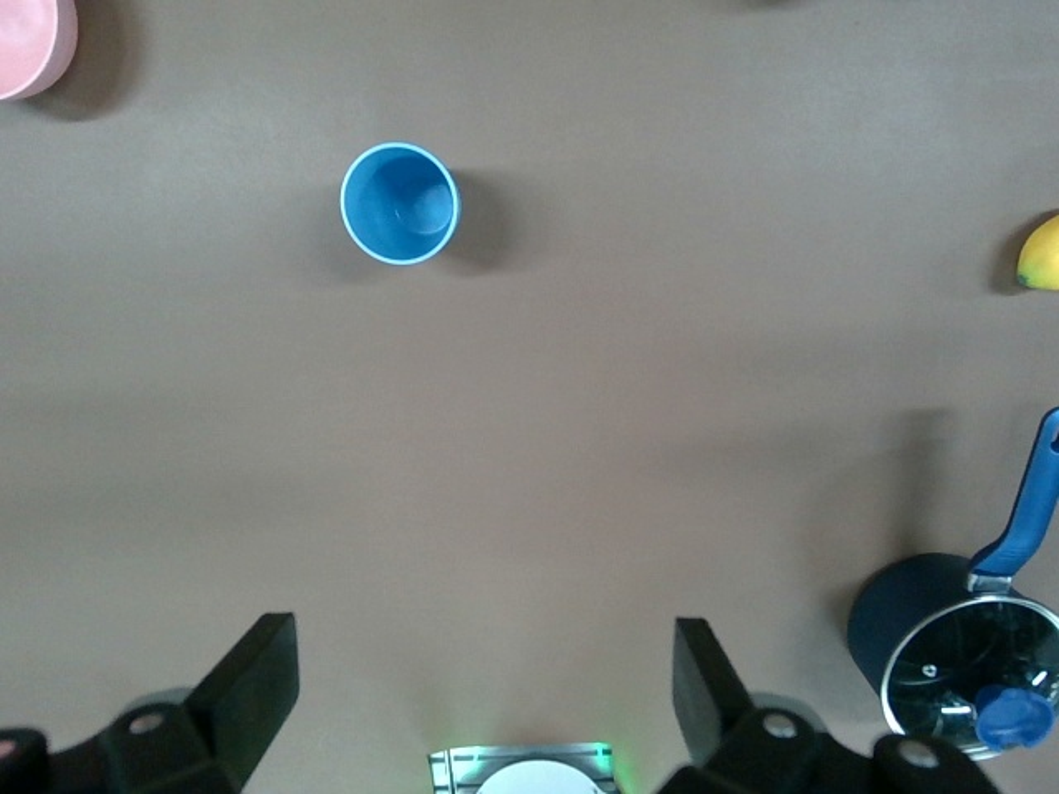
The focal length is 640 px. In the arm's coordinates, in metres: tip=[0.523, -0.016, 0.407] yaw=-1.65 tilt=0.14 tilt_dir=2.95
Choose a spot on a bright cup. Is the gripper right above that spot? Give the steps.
Bright cup: at (399, 199)
Where the gripper would land: (523, 349)
Error right in the picture: about -0.098 m
Error up in the picture: about 0.128 m
Picture right, in the arm's axes = (cos(yaw), sin(yaw)) = (cos(-1.65), sin(-1.65)) = (-0.079, -0.997)
Picture up, in the arm's axes = (-sin(yaw), cos(yaw)) = (0.997, -0.079)
Move = error right * picture right + error up * picture up = -0.098 * (-0.079, -0.997) + 0.128 * (0.997, -0.079) = (0.135, 0.088) m
Target = tip + move = (0.523, -0.016) + (0.135, 0.088) = (0.658, 0.072) m
Length of the move = sqrt(0.135^2 + 0.088^2) = 0.161 m
Lined up (within 0.02 m)? 0.161 >= 0.02, so no
